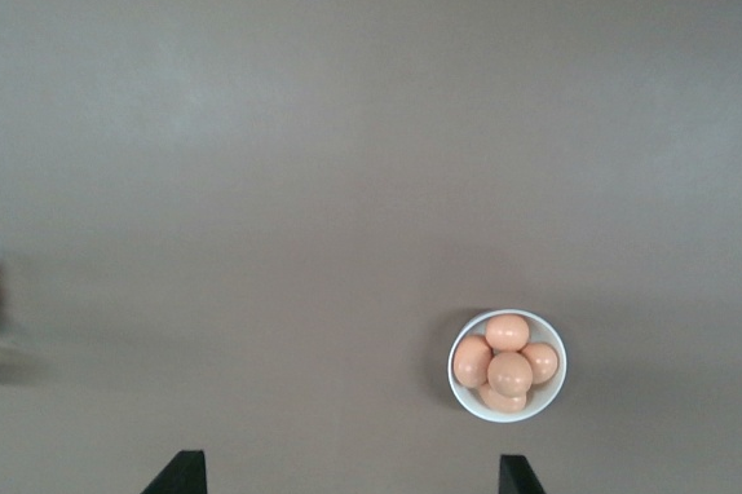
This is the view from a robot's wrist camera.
With respect to the gripper tips, the lateral displacement of the orange-brown egg at pixel (508,371) is 128 millimeters to the right.
To grasp the bowl at pixel (543,332), the jaws have to slide right.
